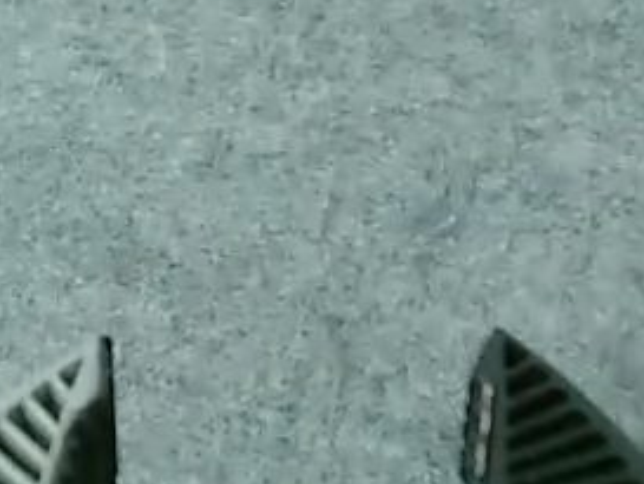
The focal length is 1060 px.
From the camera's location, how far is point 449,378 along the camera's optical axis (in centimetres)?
29.0

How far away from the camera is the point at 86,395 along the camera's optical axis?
11.5cm

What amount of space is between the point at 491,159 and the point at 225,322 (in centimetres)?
9.2

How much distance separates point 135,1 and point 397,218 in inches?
4.56

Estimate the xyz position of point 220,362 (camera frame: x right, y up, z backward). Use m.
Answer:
(-0.028, -0.033, -0.291)

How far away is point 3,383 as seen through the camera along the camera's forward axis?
28.8 centimetres

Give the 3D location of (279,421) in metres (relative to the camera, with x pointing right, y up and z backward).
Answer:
(-0.011, -0.047, -0.284)

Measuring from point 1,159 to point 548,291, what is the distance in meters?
0.165

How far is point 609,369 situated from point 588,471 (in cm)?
19.1

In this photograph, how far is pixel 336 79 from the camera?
331mm

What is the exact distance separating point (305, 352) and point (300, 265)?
2.6cm

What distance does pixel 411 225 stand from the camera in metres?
0.309

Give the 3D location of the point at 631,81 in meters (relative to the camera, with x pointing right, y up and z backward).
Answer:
(0.091, 0.048, -0.330)

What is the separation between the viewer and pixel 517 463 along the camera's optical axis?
0.352ft

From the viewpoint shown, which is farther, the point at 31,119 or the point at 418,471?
the point at 31,119

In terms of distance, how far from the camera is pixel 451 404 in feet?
0.940

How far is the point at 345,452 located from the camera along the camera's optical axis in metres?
0.281

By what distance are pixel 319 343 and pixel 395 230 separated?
0.133 feet

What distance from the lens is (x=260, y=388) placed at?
0.945 ft
